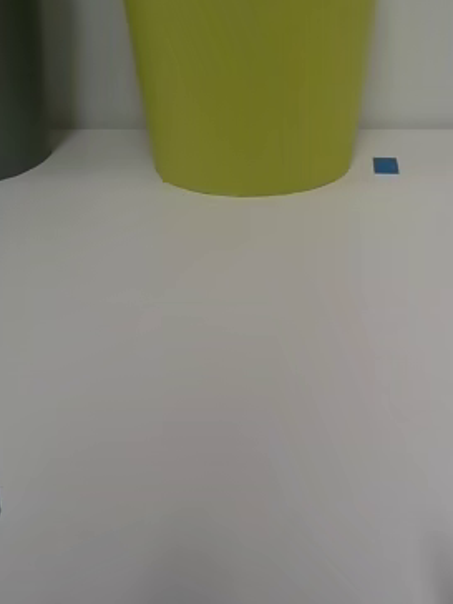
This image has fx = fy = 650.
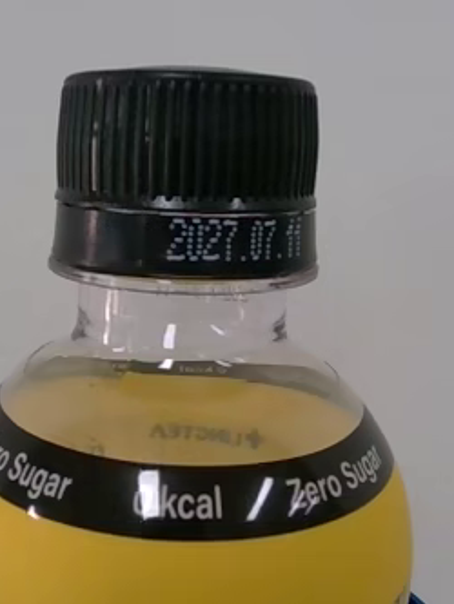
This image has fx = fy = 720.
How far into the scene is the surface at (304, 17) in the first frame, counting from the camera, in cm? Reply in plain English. I'd estimate 39.8 cm.
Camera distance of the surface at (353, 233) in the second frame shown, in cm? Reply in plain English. About 22.2 cm from the camera.
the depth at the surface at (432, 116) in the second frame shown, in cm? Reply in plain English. Its depth is about 21.8 cm.
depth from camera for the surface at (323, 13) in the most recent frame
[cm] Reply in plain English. Roughly 21.7 cm from the viewpoint.
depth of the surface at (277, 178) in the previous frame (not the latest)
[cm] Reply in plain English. Looks like 45.5 cm.
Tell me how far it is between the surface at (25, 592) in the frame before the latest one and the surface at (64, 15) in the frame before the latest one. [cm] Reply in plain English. About 52.5 cm apart.
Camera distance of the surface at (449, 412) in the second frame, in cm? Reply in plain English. Estimated at 22.9 cm.
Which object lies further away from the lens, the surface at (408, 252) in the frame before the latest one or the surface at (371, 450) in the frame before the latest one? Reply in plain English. Probably the surface at (408, 252) in the frame before the latest one.
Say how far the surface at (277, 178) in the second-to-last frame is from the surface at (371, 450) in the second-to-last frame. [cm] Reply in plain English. It's about 25.8 cm.
